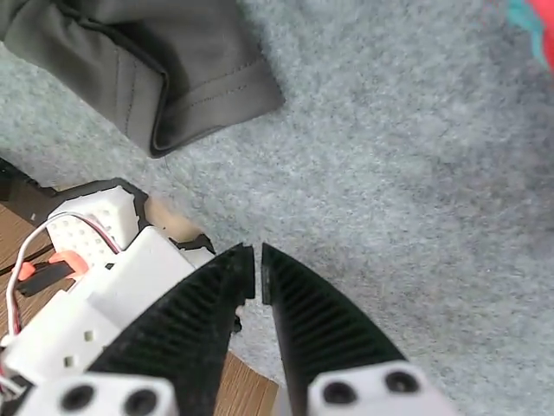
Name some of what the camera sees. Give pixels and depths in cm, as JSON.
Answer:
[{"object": "dark shirt", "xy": [131, 61], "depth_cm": 14.9}]

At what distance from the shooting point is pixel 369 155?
0.506 feet

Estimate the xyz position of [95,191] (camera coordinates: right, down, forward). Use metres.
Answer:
(-0.093, -0.007, 0.208)

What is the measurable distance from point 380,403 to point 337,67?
107mm

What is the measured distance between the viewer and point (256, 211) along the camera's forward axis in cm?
18.8

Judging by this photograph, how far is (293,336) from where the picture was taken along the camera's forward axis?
96 mm

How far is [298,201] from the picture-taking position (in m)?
0.177

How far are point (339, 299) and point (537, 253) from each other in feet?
0.338

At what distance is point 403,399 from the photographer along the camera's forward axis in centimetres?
7.2

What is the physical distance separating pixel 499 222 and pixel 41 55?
0.187 meters

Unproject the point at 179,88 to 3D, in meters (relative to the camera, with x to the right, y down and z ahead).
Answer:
(-0.037, -0.046, 0.158)

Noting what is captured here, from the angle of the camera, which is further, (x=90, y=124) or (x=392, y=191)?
(x=90, y=124)

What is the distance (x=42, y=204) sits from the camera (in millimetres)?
227

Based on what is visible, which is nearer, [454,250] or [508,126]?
[508,126]

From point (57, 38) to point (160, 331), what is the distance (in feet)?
0.391

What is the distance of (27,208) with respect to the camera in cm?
23.3

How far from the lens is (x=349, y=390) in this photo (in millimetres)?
75
